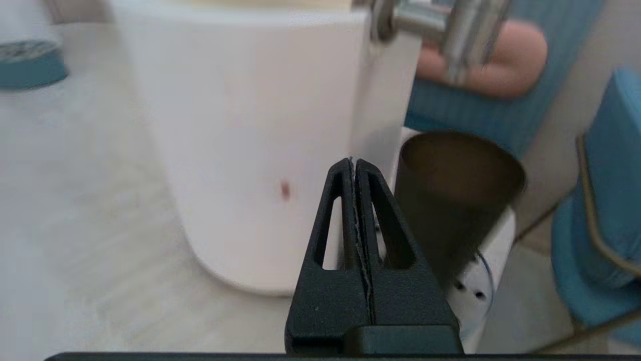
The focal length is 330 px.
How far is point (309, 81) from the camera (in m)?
0.185
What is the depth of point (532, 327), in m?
1.014
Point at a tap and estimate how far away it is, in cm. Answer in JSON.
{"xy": [461, 28], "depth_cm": 16.6}
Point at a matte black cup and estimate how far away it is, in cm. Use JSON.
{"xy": [459, 176], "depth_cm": 23.8}
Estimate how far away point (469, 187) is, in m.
0.235
